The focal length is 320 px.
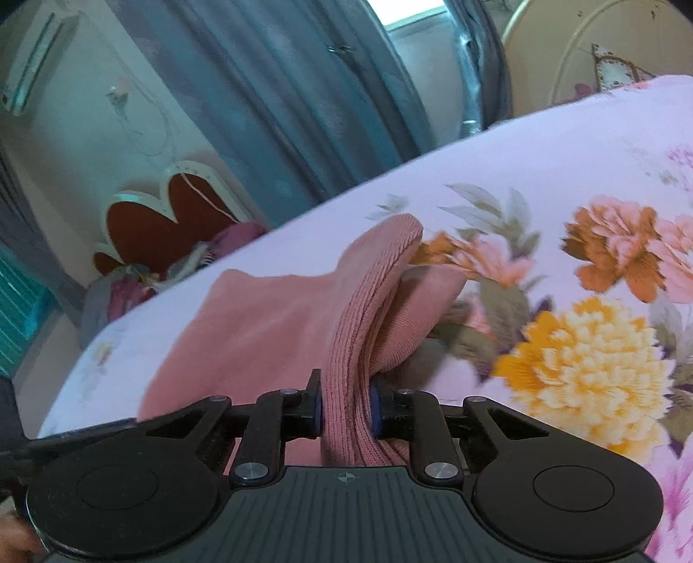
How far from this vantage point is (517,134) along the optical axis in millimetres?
344

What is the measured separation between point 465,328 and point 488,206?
145 millimetres

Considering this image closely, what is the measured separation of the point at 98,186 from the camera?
1.48 metres

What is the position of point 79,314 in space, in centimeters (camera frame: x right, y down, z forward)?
(-195.9, 10.1, 177.8)

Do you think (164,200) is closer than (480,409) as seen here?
No

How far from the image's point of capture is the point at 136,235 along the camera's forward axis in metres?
1.62

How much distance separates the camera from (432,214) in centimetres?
32.6

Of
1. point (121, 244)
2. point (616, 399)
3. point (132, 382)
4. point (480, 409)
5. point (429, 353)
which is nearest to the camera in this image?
point (480, 409)

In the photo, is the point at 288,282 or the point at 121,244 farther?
the point at 121,244

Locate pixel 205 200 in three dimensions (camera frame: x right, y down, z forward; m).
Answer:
(-0.691, -0.491, 1.423)

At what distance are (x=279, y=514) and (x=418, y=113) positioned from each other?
1.20 m

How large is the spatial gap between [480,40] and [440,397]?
115.7 centimetres

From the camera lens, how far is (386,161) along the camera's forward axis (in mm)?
1178

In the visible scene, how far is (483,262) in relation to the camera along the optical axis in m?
0.25

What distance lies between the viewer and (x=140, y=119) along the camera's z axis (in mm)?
1182

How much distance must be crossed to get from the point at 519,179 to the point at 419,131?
89.5cm

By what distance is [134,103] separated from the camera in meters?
1.12

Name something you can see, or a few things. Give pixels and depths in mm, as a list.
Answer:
- sheet [563, 165]: 268 mm
